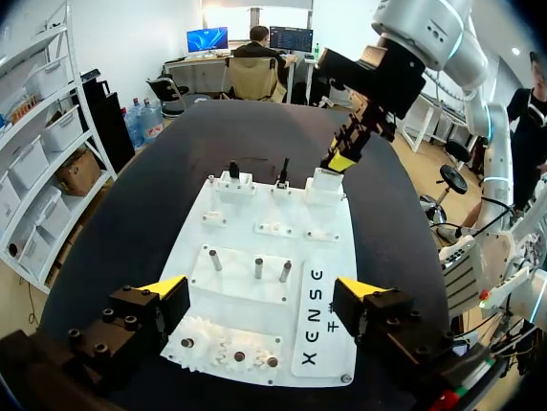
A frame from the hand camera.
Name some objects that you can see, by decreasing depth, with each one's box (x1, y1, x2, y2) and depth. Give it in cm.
1. computer monitor: [186, 27, 229, 53], 209.9 cm
2. computer monitor: [270, 26, 313, 53], 185.6 cm
3. beige office chair: [222, 57, 286, 103], 155.9 cm
4. white plastic board: [161, 175, 357, 387], 21.3 cm
5. white plastic gear: [164, 317, 215, 372], 15.9 cm

